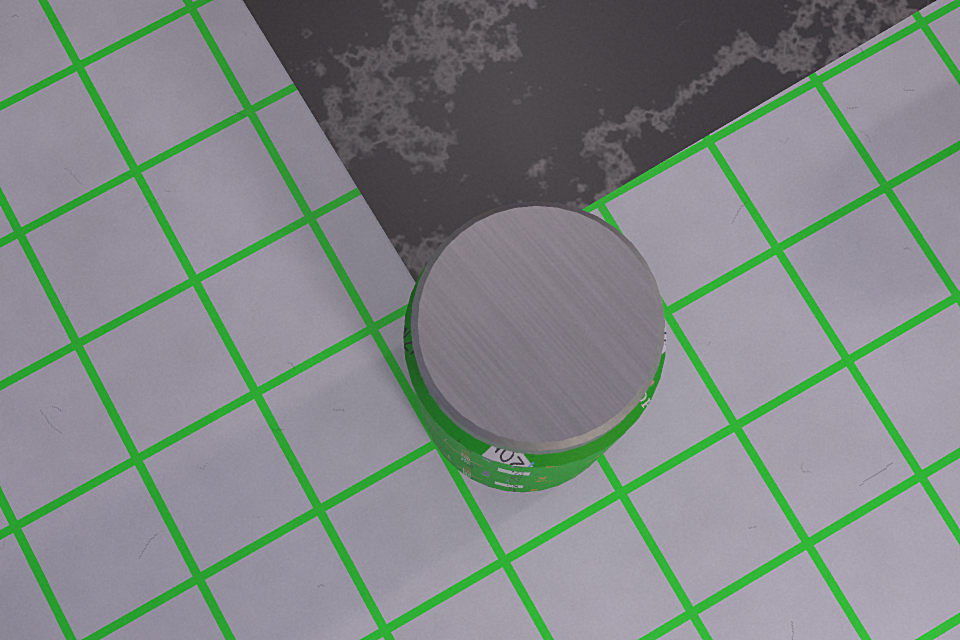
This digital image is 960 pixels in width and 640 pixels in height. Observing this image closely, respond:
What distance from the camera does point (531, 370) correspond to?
34.9 centimetres

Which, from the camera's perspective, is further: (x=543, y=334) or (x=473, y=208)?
(x=473, y=208)

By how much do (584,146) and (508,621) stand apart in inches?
7.26

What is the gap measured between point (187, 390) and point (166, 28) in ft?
0.482

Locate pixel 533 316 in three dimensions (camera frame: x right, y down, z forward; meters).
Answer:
(0.015, -0.001, 0.352)

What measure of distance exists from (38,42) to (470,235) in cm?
25.0

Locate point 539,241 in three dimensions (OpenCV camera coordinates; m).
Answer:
(0.016, -0.022, 0.356)

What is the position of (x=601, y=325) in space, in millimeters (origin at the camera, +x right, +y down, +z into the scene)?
(33, 2, 352)

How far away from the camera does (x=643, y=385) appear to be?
349 millimetres

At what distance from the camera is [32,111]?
509 millimetres

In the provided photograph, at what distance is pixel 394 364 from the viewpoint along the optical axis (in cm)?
49.0

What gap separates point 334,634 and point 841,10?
0.314 meters

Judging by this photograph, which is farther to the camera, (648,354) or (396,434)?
(396,434)

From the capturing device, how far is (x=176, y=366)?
0.489m

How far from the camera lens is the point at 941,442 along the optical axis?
1.590 ft

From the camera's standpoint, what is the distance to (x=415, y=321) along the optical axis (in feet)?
1.156

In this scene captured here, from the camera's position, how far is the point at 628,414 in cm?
36.4

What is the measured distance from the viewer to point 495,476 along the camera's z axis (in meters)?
0.419

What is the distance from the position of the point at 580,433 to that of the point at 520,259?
0.051m

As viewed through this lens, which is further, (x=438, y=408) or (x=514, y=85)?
(x=514, y=85)

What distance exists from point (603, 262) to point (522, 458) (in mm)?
60
